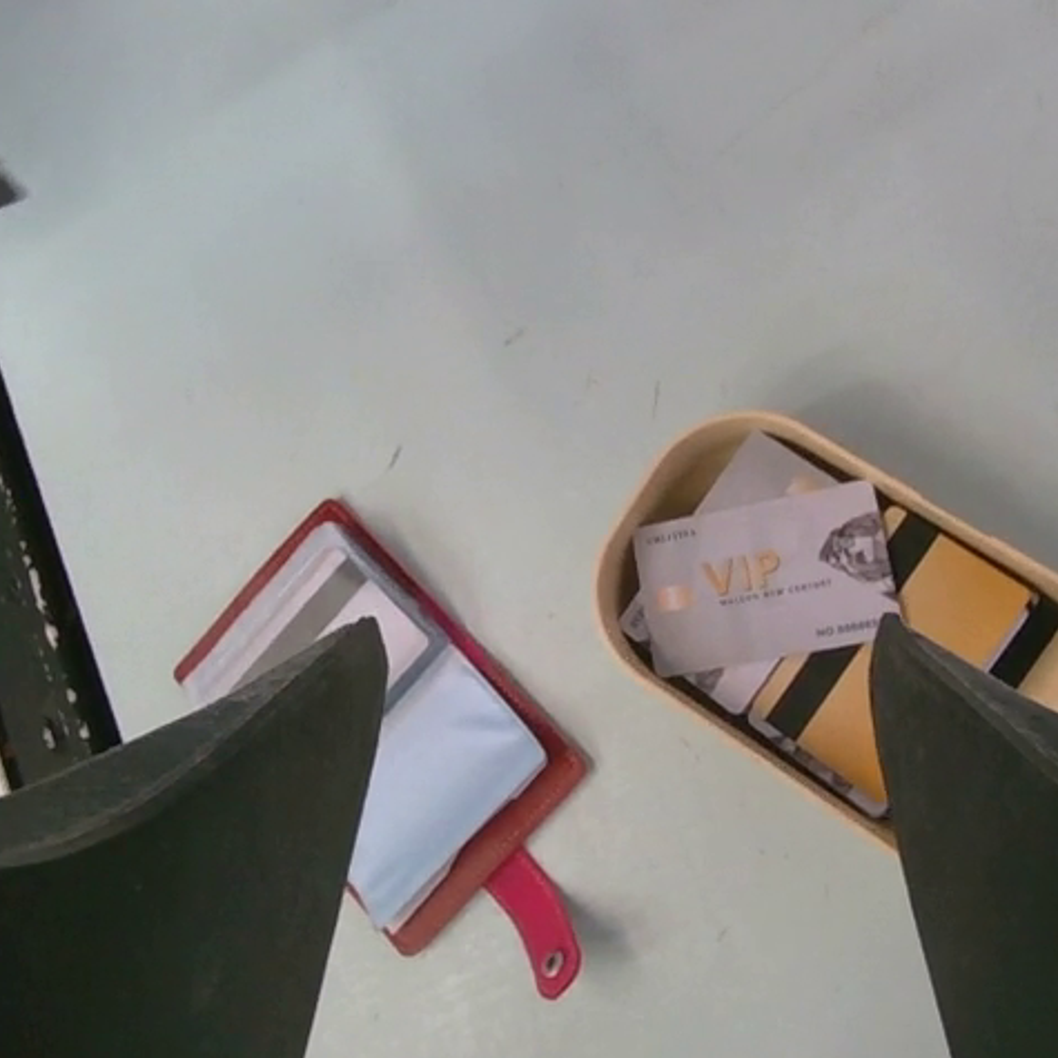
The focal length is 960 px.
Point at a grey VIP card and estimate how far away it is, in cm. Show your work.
Pixel: (767, 584)
Endpoints: (630, 609), (887, 554)
Size in pixels = sqrt((887 - 630)^2 + (609 - 554)^2) = 263 px
Actual size ≈ 9.0 cm
Distance = focal length * actual size / size in pixels = 960 * 9.0 / 263 = 32.9 cm
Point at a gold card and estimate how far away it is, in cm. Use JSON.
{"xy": [941, 613], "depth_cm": 31.7}
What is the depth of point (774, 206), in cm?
37.5
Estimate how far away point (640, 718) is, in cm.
36.2
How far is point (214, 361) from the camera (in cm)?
43.2
